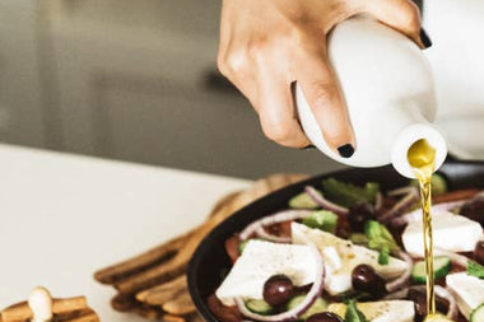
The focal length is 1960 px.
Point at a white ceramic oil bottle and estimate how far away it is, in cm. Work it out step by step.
Pixel: (380, 96)
Opposite edges: (355, 14), (404, 176)
Span in pixels = sqrt((404 - 355)^2 + (176 - 14)^2) = 169 px
Actual span: about 10.1 cm
Depth = focal length * actual span / span in pixels = 1960 * 10.1 / 169 = 117.1 cm
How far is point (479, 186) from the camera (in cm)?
142.9
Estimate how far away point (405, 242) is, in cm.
131.3
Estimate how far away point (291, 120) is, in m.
1.207
